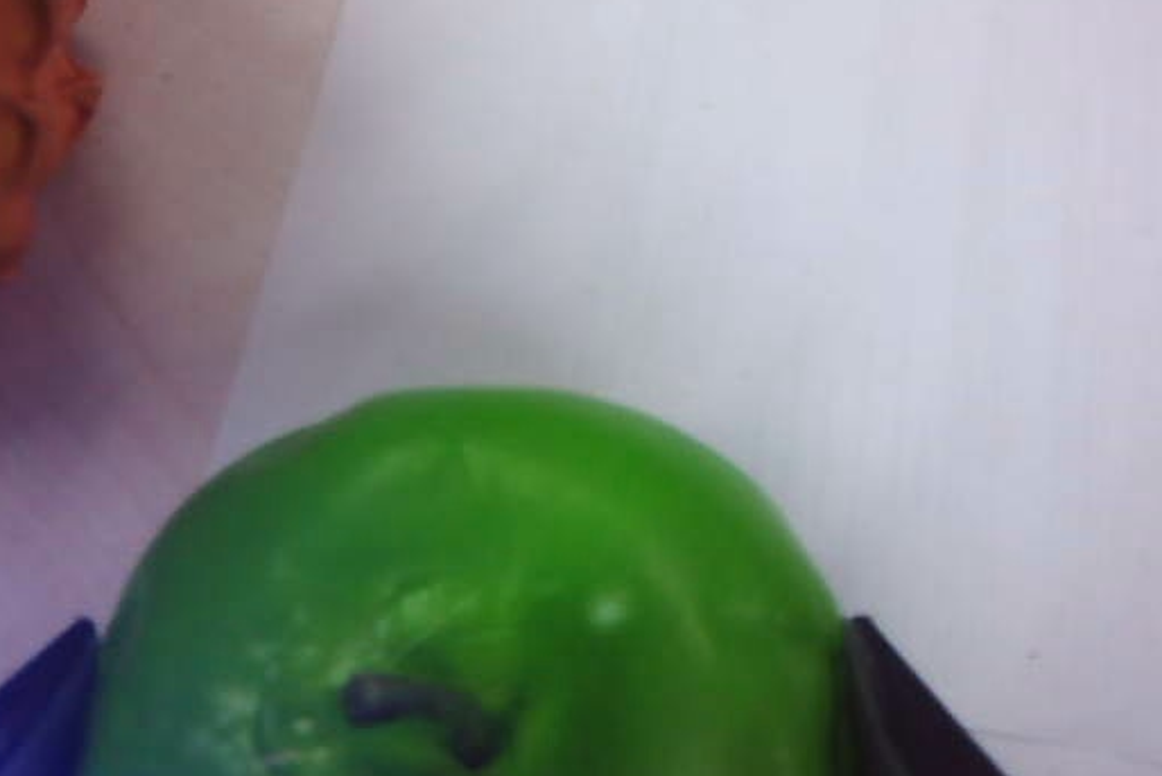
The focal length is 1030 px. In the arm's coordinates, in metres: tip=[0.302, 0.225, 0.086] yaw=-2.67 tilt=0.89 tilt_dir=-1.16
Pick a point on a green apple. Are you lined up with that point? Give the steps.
Green apple: pixel (475, 591)
Going straight down, the gripper lands at: (470, 636)
Gap right in the picture ≈ 0.001 m
Gap up in the picture ≈ 0.004 m
Picture right, in the arm's axes = (cos(yaw), sin(yaw)) = (cos(-2.67), sin(-2.67)) = (-0.891, -0.454)
Picture up, in the arm's axes = (-sin(yaw), cos(yaw)) = (0.454, -0.891)
Move = gap right * picture right + gap up * picture up = 0.001 * (-0.891, -0.454) + 0.004 * (0.454, -0.891) = (0.001, -0.004) m
New position = tip + move = (0.302, 0.225) + (0.001, -0.004) = (0.303, 0.221) m
Distance to move = sqrt(0.001^2 + (-0.004)^2) = 0.004 m
Lined up (within 0.02 m)? 0.004 < 0.02, so yes
